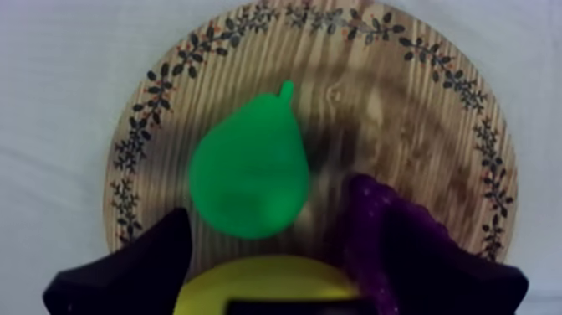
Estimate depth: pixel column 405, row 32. 20.3 cm.
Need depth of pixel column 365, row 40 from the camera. 20.5 cm.
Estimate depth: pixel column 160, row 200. 22.1 cm.
